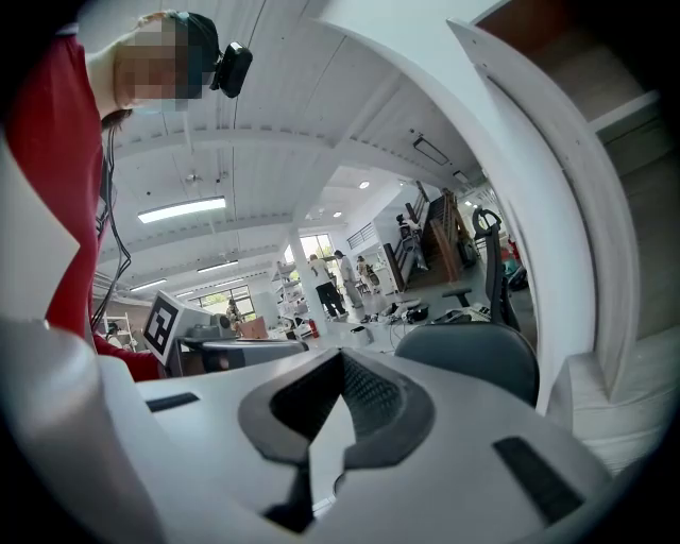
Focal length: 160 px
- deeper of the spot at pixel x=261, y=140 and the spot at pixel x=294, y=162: the spot at pixel x=294, y=162
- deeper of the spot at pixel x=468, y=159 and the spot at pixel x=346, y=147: the spot at pixel x=468, y=159
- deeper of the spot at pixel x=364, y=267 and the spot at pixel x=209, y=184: the spot at pixel x=364, y=267
